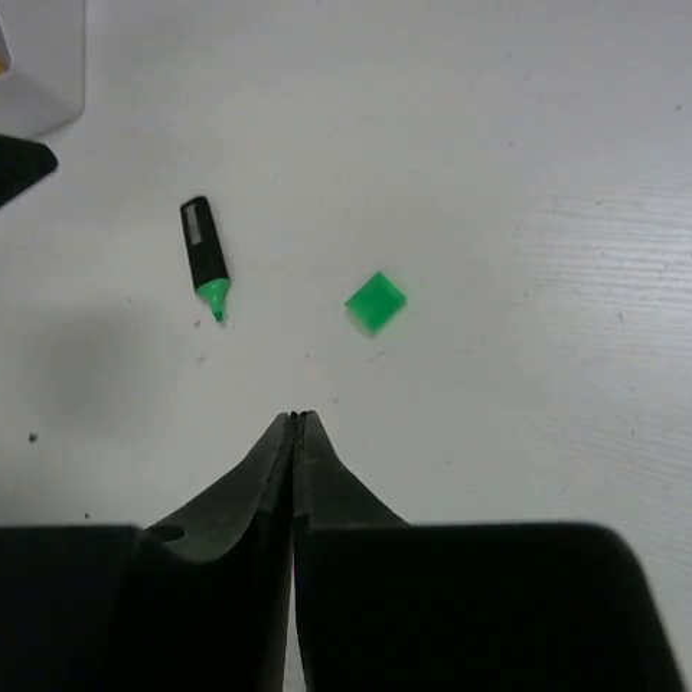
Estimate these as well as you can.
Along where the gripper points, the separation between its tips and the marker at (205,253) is 9 inches.
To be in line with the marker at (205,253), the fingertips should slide 3 inches to the left.
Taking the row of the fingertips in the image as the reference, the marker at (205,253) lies above it.
